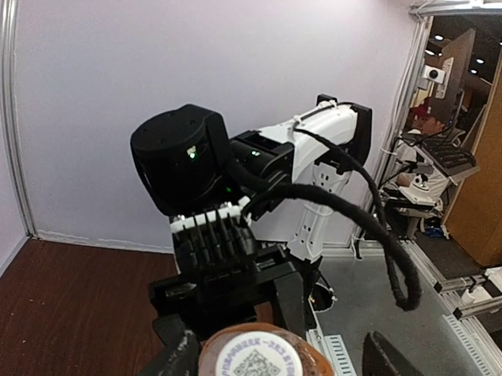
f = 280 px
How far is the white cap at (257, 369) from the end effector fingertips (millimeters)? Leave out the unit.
19

